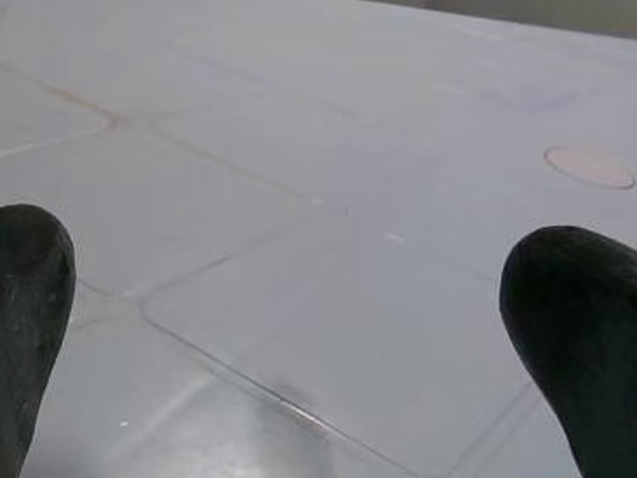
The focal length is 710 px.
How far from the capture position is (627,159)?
0.46 meters

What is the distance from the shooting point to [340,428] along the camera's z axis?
0.672 ft

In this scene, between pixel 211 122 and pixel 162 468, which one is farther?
pixel 211 122

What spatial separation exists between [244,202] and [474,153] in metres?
0.17

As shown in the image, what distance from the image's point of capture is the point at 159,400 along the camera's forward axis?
0.20 meters

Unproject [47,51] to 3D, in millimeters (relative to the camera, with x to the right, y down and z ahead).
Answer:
(-170, -118, 424)

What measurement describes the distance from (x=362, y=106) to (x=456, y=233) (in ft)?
0.50

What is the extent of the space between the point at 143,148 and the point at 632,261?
0.28 metres

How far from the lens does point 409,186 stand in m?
0.35

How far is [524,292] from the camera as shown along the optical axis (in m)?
0.10

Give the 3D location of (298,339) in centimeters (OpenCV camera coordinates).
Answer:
(-0.7, 3.3, 23.4)

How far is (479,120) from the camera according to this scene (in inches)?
18.42

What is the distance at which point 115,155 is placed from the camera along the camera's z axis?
1.048 feet

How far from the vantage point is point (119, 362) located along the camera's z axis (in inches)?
8.12

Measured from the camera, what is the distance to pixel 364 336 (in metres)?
0.24

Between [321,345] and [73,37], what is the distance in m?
0.33

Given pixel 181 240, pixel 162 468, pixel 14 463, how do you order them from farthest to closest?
pixel 181 240, pixel 162 468, pixel 14 463

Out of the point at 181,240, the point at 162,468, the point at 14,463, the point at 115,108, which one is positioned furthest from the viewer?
the point at 115,108

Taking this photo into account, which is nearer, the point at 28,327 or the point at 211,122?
the point at 28,327

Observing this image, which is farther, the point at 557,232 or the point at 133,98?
the point at 133,98

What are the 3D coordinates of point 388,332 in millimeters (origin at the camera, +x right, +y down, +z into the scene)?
(24, 32, 249)

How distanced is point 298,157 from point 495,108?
0.647ft
